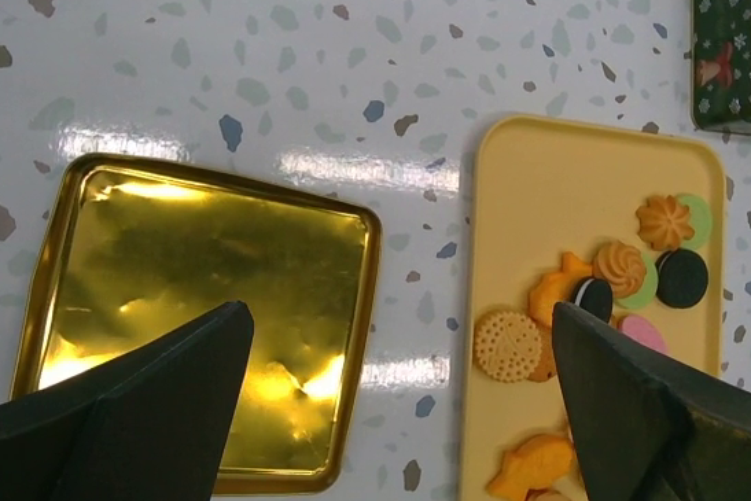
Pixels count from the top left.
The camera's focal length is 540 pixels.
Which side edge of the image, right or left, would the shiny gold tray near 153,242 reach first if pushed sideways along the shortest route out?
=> left
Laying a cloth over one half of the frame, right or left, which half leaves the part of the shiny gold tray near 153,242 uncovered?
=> right
